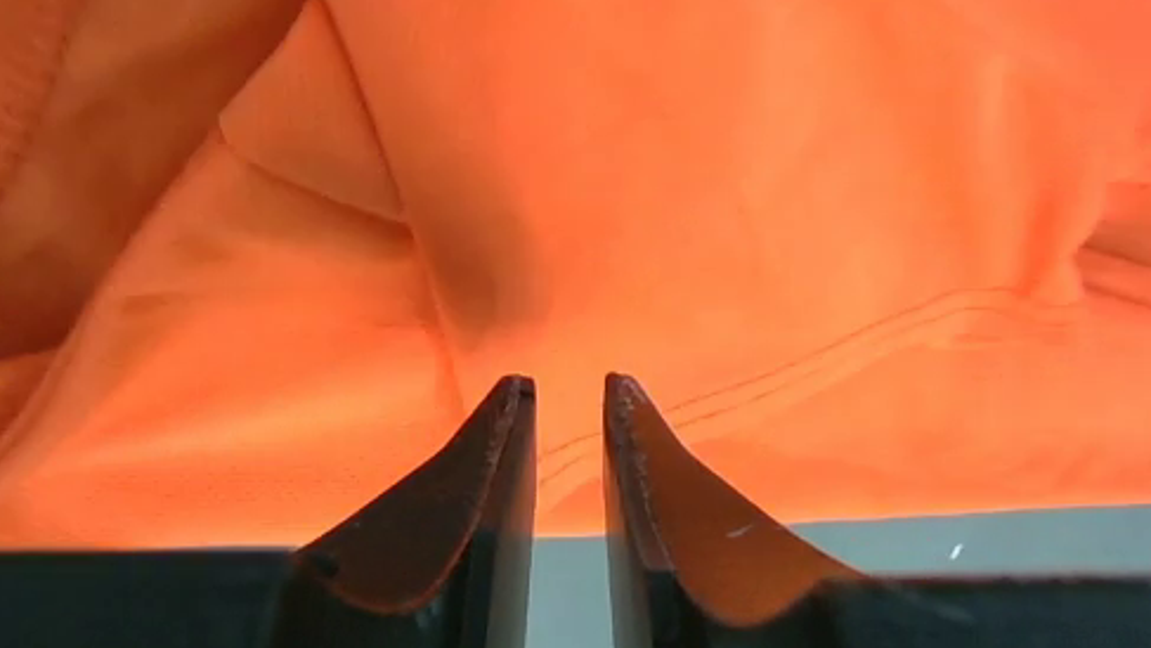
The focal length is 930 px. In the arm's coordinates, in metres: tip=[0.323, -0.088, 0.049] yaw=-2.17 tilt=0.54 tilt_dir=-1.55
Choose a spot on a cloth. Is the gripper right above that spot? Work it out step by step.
Cloth: pixel (738, 112)
Spot straight below the gripper: (522, 338)
Error right in the image ≈ 0.037 m
Error up in the image ≈ 0.038 m
Image right, in the arm's axes = (cos(yaw), sin(yaw)) = (cos(-2.17), sin(-2.17)) = (-0.564, -0.826)
Image up, in the arm's axes = (-sin(yaw), cos(yaw)) = (0.826, -0.564)
Move = error right * image right + error up * image up = 0.037 * (-0.564, -0.826) + 0.038 * (0.826, -0.564) = (0.011, -0.052) m
Target = tip + move = (0.323, -0.088) + (0.011, -0.052) = (0.334, -0.140) m
Distance to move = sqrt(0.011^2 + (-0.052)^2) = 0.053 m
Lined up (within 0.02 m)? 0.053 >= 0.02, so no
